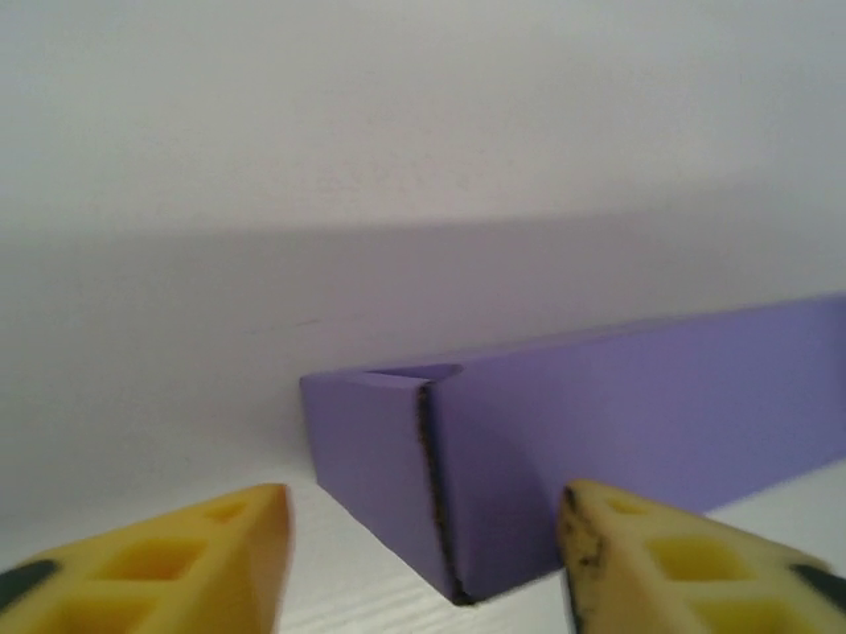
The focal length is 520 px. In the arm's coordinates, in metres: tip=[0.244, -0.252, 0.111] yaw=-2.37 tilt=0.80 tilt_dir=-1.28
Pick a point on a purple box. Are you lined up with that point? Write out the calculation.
Purple box: pixel (451, 455)
Spot straight below the gripper: (429, 509)
Offset right in the picture: about 0.002 m
Offset up in the picture: about 0.009 m
Picture right, in the arm's axes = (cos(yaw), sin(yaw)) = (cos(-2.37), sin(-2.37)) = (-0.717, -0.697)
Picture up, in the arm's axes = (-sin(yaw), cos(yaw)) = (0.697, -0.717)
Move = offset right * picture right + offset up * picture up = 0.002 * (-0.717, -0.697) + 0.009 * (0.697, -0.717) = (0.005, -0.008) m
Target = tip + move = (0.244, -0.252) + (0.005, -0.008) = (0.249, -0.260) m
Length of the move = sqrt(0.005^2 + (-0.008)^2) = 0.009 m
Lined up (within 0.02 m)? 0.009 < 0.02, so yes
